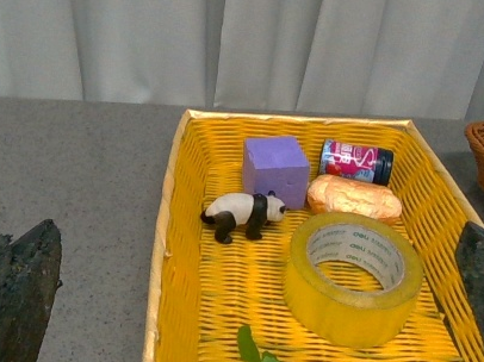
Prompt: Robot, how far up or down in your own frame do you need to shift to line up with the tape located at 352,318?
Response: down: 23 centimetres

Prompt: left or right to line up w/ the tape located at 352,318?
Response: right

